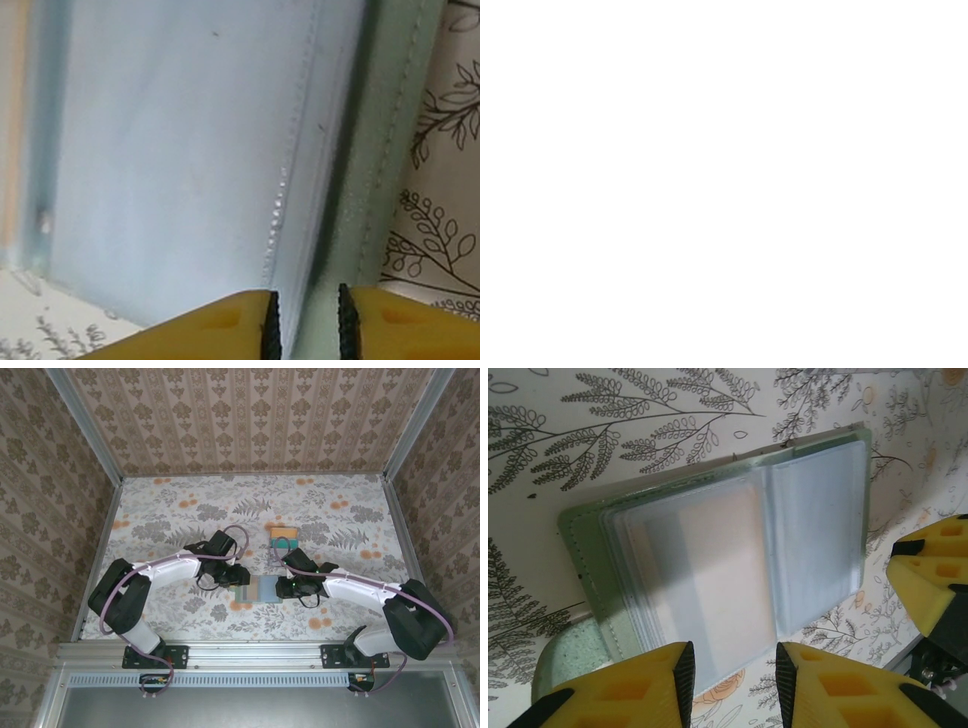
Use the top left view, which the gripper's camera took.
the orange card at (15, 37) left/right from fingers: Left by 6.8 cm
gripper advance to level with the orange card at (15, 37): 5.9 cm
